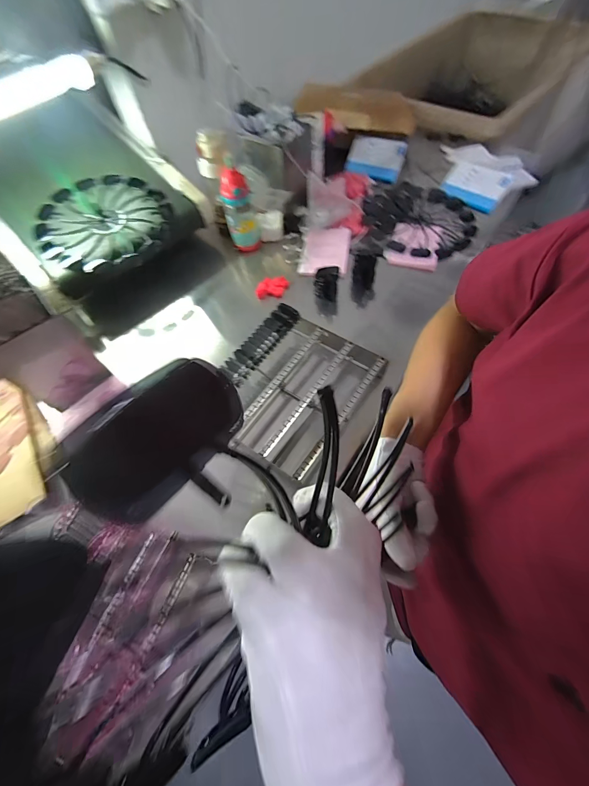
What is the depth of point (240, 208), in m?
0.844
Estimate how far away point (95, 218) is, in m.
0.816
